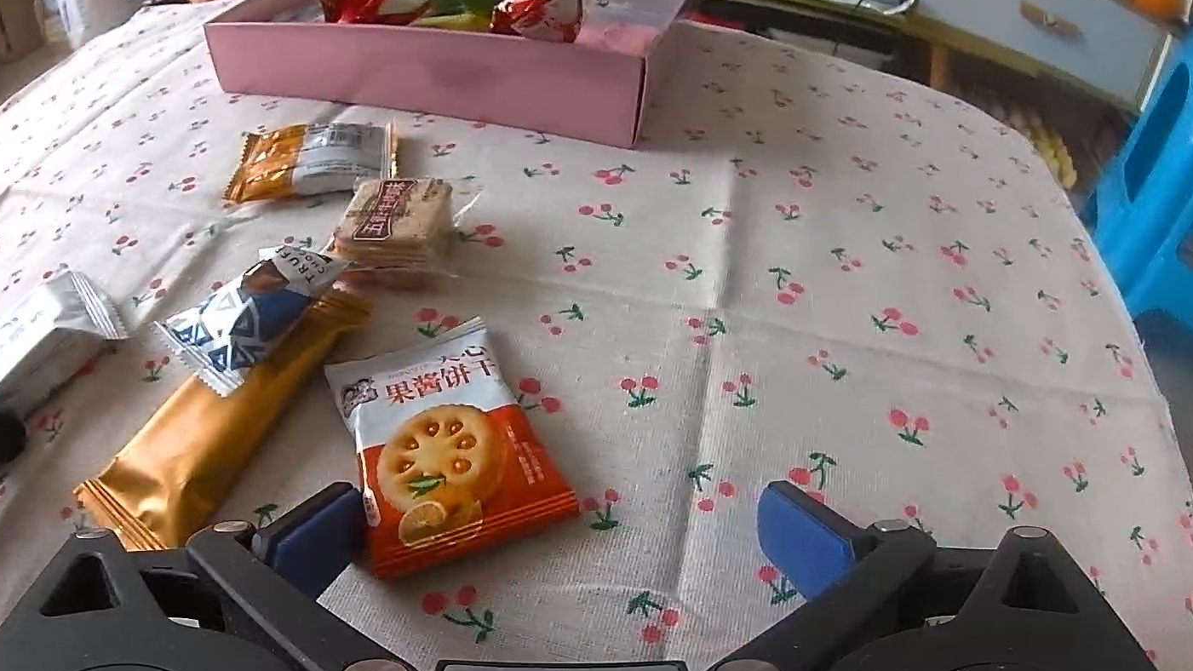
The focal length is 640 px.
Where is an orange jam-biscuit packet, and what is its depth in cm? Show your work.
Position in the image: (455, 469)
Edges: (361, 471), (528, 418)
Span in pixels = √((528 - 361)² + (471 - 418)²) = 175 px
Actual span ≈ 4.4 cm
Distance from the camera = focal length × actual span / span in pixels = 640 × 4.4 / 175 = 16.1 cm
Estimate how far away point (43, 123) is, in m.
0.322
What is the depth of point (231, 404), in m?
0.156
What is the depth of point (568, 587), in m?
0.139
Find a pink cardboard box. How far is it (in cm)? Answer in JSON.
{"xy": [593, 88], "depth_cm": 25.4}
